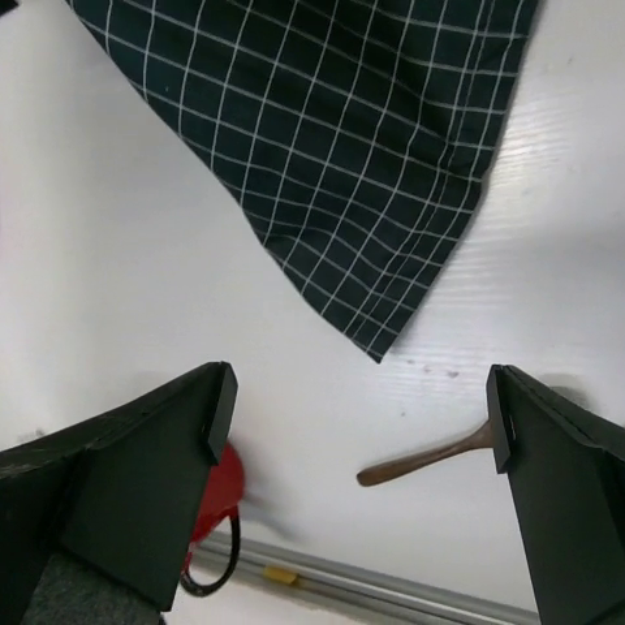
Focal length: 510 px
The dark checked cloth at (348, 117) lies roughly 0.14m from the fingertips.
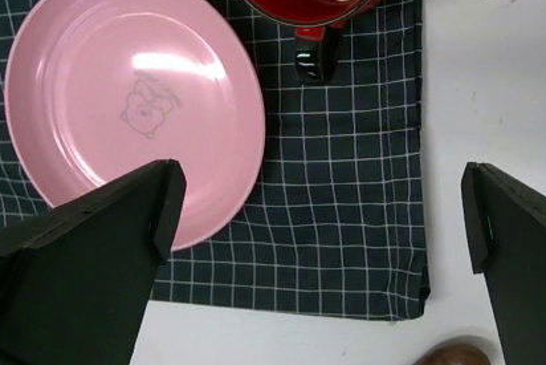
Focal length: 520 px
The dark checked cloth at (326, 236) lies roughly 0.23m from the fingertips.
